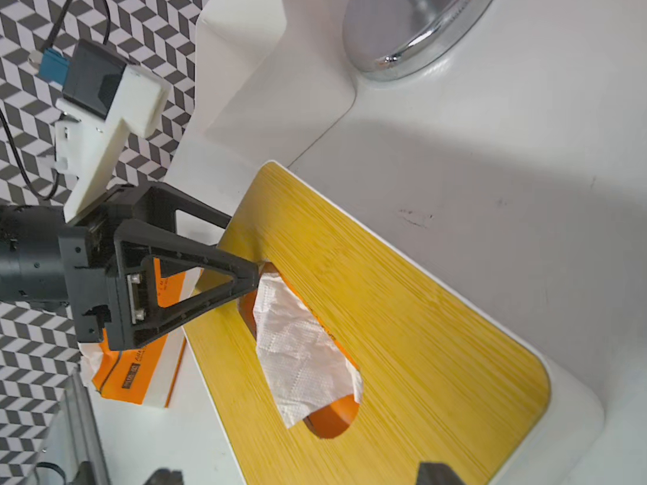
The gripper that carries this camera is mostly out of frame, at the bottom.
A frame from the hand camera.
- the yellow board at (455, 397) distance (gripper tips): 3 inches
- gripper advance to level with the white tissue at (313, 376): 3 inches
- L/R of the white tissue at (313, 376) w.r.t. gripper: Right
